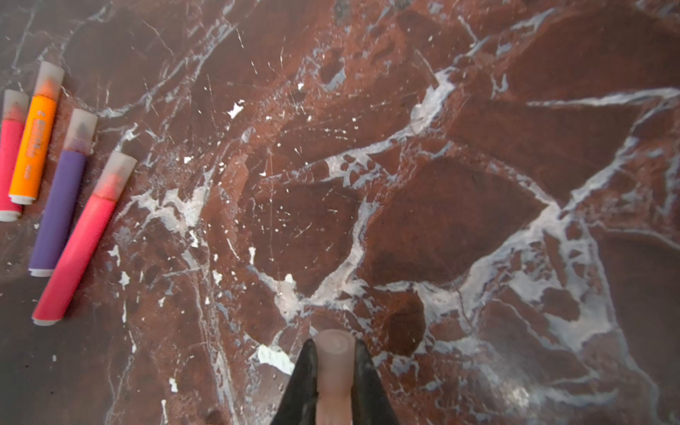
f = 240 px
- How far do you reckon the pen cap @ <119, 165> is from the pale pinkish translucent cap @ <83, 120>?
[a] 7.4 cm
[b] 13.0 cm
- a
- How long is the pale pinkish translucent cap @ <83, 120> please?
[a] 2.4 cm
[b] 3.5 cm
- b
- What's the camera depth reading for the pale pinkish translucent cap @ <83, 120>?
[a] 21.0 cm
[b] 42.7 cm
[c] 86.8 cm
[d] 176.2 cm
- a
